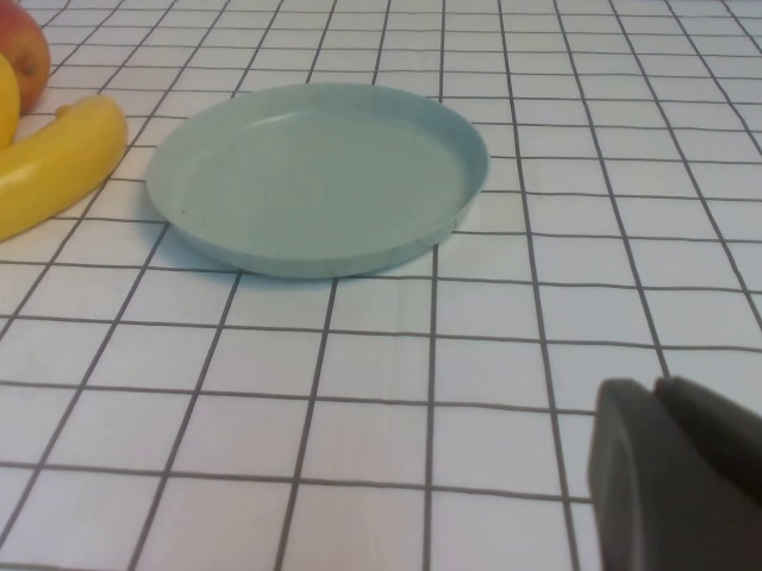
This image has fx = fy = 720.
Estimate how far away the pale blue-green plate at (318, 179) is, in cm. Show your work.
Real size ~ 18.6 cm
Edge pixels: (148, 180), (482, 180)
Apparent size = 482 - 148 = 334 px
Depth = focal length * real size / apparent size = 720 * 18.6 / 334 = 40.1 cm
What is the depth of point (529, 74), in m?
0.536
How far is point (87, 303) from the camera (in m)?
0.350
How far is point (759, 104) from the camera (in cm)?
49.7
